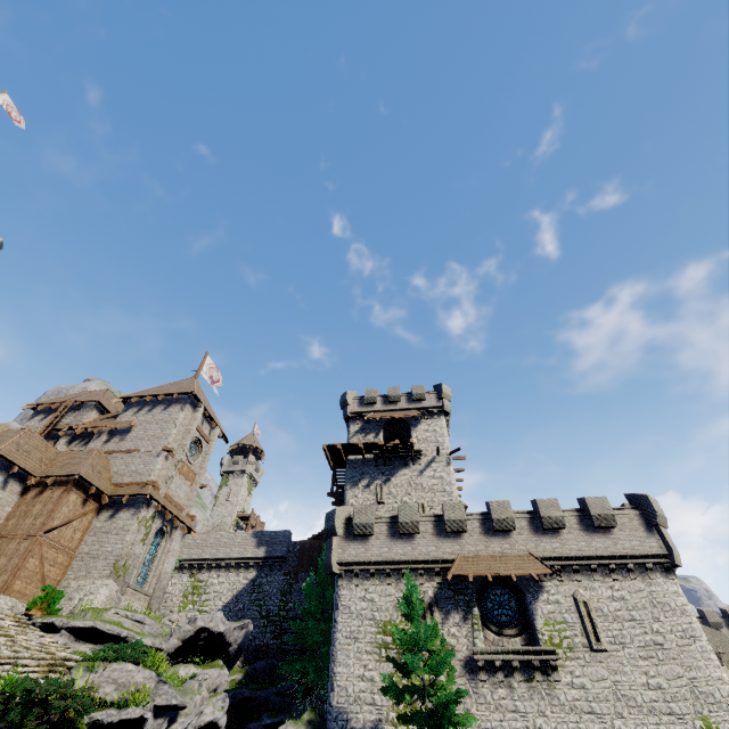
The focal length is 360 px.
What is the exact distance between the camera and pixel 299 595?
34312mm

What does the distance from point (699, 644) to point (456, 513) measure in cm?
1308

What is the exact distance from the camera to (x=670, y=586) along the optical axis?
66.9 ft

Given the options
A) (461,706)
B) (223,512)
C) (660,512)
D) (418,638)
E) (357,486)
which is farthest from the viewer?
(223,512)

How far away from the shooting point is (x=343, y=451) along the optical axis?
114 feet

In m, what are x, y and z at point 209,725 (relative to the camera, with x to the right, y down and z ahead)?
(-8.42, 19.53, 19.75)

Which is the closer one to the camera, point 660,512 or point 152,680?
point 152,680

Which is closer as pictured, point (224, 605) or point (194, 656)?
point (194, 656)

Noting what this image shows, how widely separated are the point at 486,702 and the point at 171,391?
3055 cm

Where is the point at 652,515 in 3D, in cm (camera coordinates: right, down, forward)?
(1763, 925, 2234)

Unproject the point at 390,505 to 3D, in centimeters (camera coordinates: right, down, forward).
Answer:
(220, 1207, 3127)

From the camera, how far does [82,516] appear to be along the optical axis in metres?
23.4

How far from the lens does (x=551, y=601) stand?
20.6m

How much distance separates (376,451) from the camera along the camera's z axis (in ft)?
113

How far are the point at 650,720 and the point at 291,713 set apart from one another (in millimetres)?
21561

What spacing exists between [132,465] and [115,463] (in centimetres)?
156

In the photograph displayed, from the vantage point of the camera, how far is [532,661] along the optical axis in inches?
734

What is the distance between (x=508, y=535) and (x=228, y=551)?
93.8ft

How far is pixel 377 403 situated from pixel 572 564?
21.6 m

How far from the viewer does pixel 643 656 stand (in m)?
18.5

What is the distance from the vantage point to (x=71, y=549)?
22391 millimetres

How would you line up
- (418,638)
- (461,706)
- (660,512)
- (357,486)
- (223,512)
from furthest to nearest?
(223,512) > (357,486) > (660,512) > (461,706) > (418,638)

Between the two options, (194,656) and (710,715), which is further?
(194,656)
